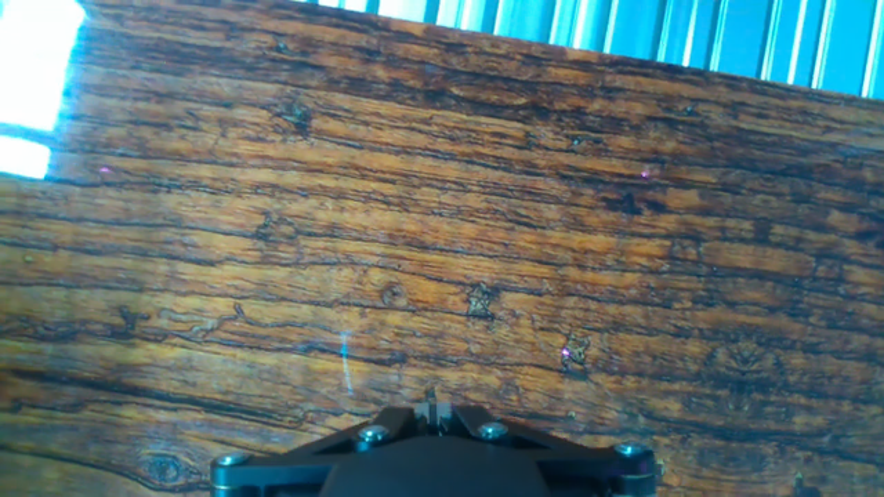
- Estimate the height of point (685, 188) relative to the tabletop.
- approx. 0 millimetres
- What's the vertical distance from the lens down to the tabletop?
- approx. 429 millimetres
